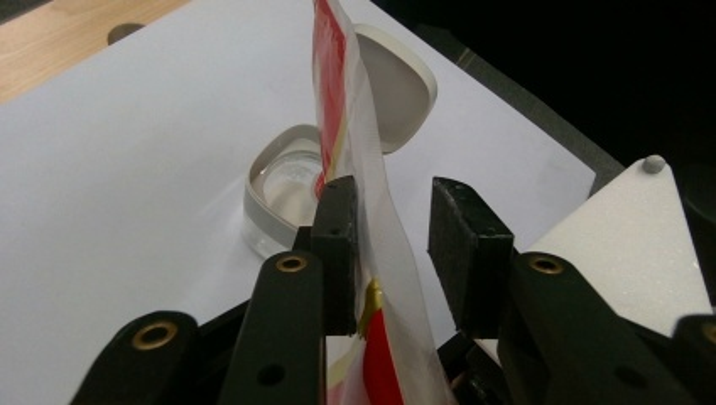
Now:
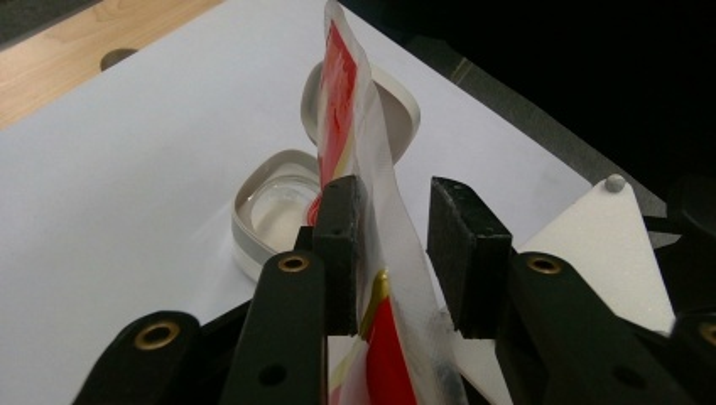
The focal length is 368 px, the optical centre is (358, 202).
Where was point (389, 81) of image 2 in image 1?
[407, 54]
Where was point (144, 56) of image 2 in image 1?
[150, 32]
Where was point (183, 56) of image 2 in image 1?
[191, 32]
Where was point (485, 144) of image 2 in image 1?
[492, 129]
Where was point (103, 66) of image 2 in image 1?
[110, 40]
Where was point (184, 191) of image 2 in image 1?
[193, 167]
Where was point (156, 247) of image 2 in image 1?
[165, 221]
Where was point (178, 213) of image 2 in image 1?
[187, 189]
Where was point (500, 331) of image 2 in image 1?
on the gripper
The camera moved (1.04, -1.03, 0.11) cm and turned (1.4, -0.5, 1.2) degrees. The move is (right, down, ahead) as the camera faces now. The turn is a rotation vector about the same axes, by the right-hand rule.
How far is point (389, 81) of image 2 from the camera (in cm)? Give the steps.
In image 1: (407, 54)
Lens distortion: small
Corrected for the turn = (407, 54) rotated by (-1.4, 0.5, -1.2) degrees = (407, 63)
Shift in x = 407 − 389 = 18 px
Pixels from centre = 407 − 358 = 49 px
Depth = (focal length × move right − pixels from centre × move ahead) ÷ shift = (368 × 1.04 − 49 × 0.11) ÷ 18 = (382.72 − 5.39) ÷ 18 = 377.33 ÷ 18 = 21.0 cm
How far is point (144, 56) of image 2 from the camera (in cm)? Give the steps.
In image 1: (150, 32)
Lens distortion: small
Corrected for the turn = (150, 32) rotated by (-1.4, 0.5, -1.2) degrees = (153, 48)
Shift in x = 153 − 144 = 9 px, too small to triangulate
Depth by eye ≈ 37.3 cm
